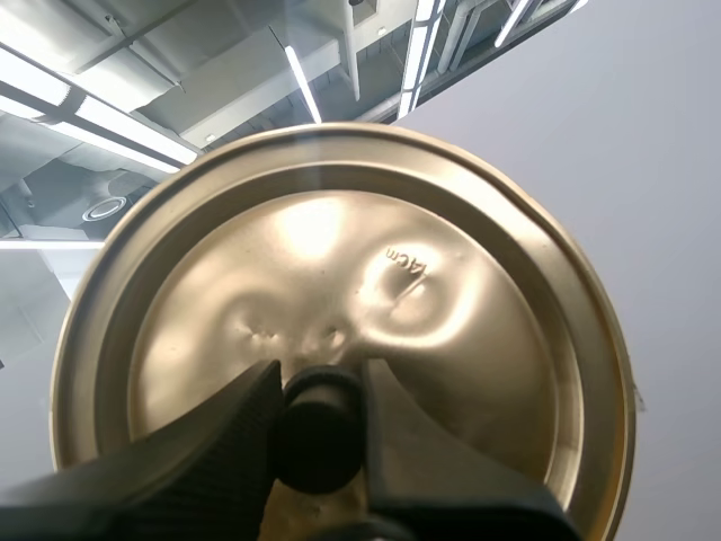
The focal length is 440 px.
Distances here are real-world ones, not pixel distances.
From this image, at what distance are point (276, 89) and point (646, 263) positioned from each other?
345.5 centimetres

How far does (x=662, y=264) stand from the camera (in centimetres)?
38.5

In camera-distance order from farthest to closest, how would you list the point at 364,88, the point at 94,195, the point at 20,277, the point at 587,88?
the point at 364,88, the point at 94,195, the point at 20,277, the point at 587,88

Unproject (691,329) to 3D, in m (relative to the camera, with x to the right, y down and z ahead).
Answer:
(0.280, 0.053, 0.376)

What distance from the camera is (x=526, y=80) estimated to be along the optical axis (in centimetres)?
45.8

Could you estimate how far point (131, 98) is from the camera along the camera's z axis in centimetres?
273.7

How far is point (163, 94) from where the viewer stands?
9.373 feet

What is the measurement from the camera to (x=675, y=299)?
1.245 feet

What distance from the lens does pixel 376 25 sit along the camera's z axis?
3262 mm

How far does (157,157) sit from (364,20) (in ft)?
6.018

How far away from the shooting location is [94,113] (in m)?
1.786

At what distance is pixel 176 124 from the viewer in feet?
10.585

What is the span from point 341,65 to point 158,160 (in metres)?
2.011

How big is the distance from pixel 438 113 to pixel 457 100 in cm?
2.4

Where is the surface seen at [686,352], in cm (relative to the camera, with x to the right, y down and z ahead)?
(27.6, 7.2, 37.6)

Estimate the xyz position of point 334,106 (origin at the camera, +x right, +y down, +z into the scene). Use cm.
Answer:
(-31.4, -148.7, 399.8)

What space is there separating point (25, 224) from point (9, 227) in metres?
0.130

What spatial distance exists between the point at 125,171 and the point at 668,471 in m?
3.779

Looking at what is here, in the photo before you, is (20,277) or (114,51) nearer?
(114,51)

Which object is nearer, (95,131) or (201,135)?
(95,131)

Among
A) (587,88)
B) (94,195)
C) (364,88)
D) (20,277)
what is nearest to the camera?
(587,88)

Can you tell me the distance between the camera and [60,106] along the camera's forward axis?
166.5 centimetres

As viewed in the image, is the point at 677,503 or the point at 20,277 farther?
the point at 20,277
